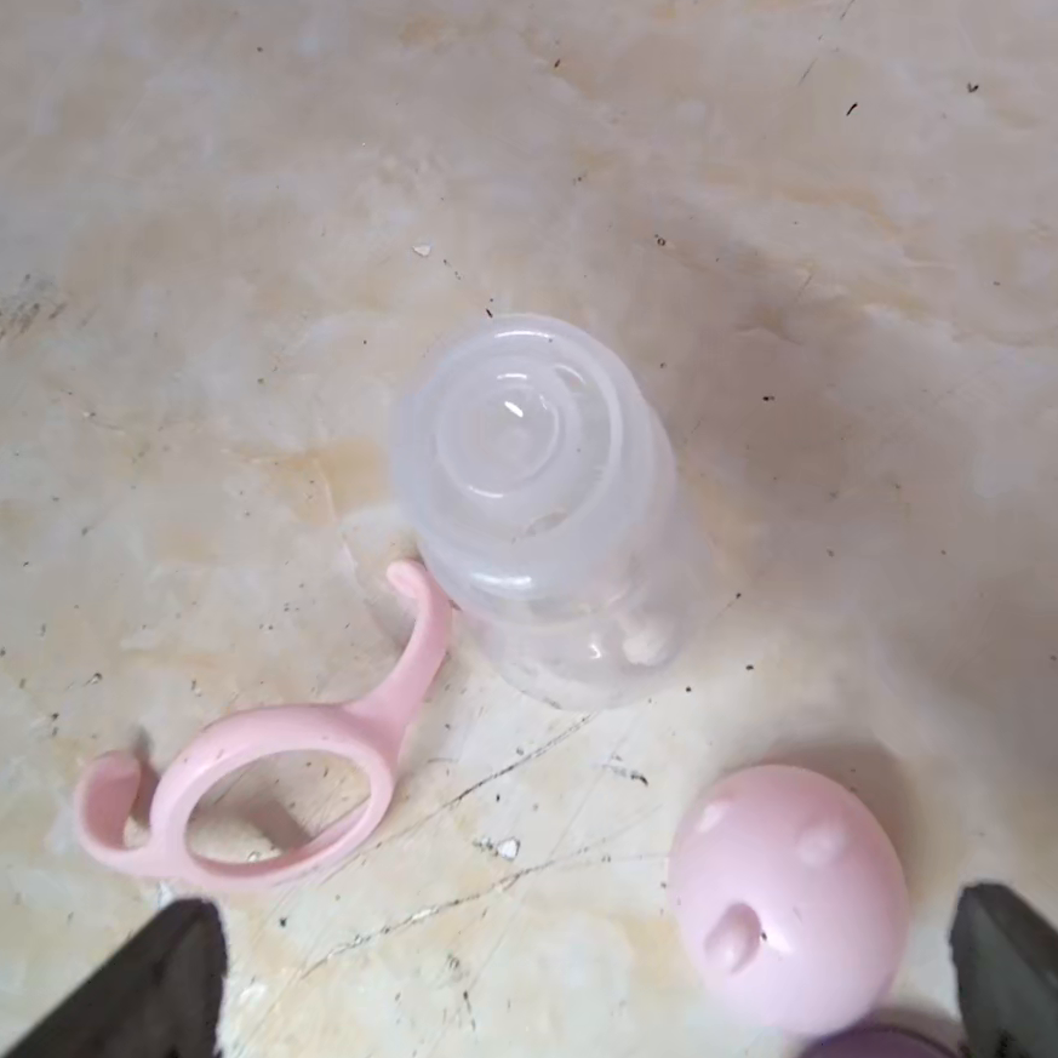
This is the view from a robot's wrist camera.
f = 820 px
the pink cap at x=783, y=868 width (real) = 6.2 centimeters.
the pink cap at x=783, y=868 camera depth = 21.1 centimeters.
